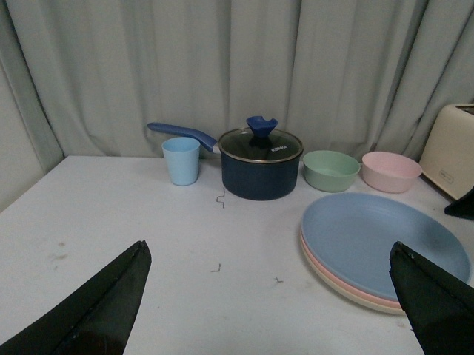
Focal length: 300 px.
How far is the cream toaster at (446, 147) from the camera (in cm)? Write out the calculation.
Real size: about 18.1 cm
Edge pixels: (446, 106), (446, 192)
Size in the image = 192 - 106 = 86 px
Depth = focal length * real size / size in the image = 300 * 18.1 / 86 = 63.1 cm
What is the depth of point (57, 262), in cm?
43.6
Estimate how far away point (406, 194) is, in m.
0.617
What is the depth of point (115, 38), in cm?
54.9
